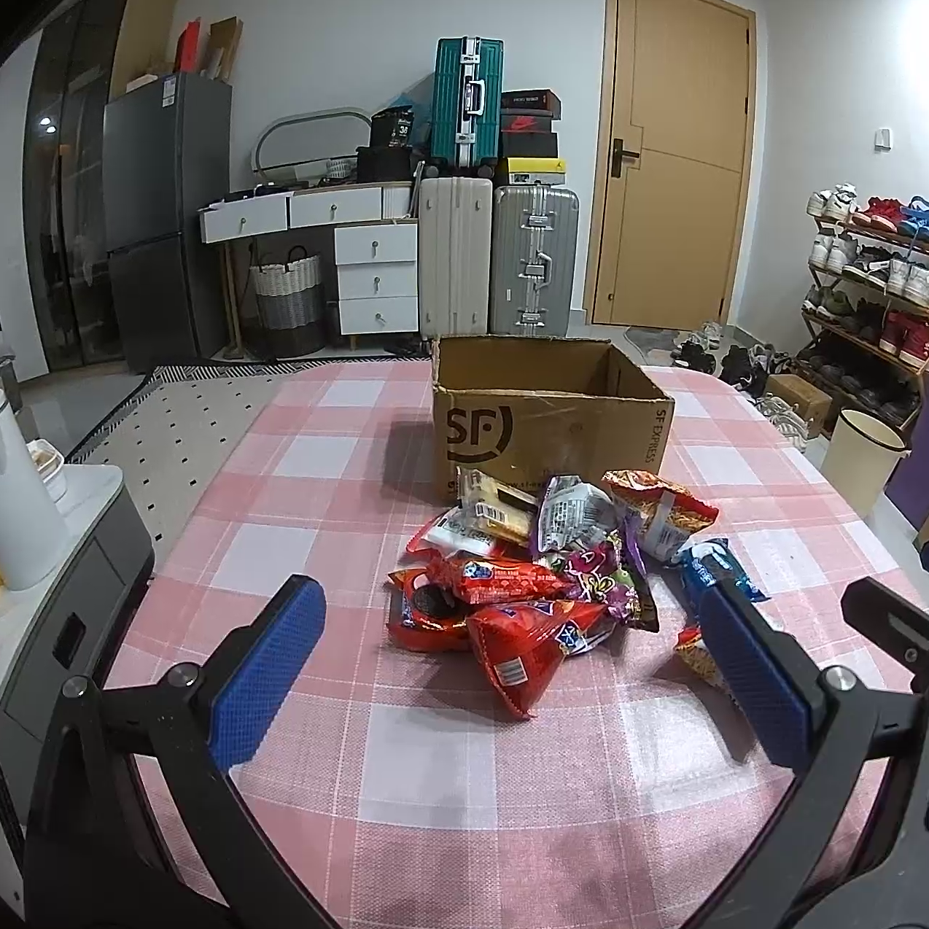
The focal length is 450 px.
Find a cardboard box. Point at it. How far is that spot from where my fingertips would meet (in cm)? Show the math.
Where the fingertips would meet: pixel (511, 568), depth: about 13.1 cm
Cardboard box: pixel (525, 413), depth: about 44.8 cm
Ahead = object depth - fingertip depth = 44.8 - 13.1 = 31.7 cm
Right of the fingertips: about 1.3 cm
Down from the fingertips: about -7.3 cm
Distance = sqrt(ahead^2 + right^2 + down^2) = sqrt(31.7^2 + 1.3^2 + (-7.3)^2) = 32.6 cm
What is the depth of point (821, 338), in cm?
212.3
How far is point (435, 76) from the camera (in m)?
1.706
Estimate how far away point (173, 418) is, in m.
1.706
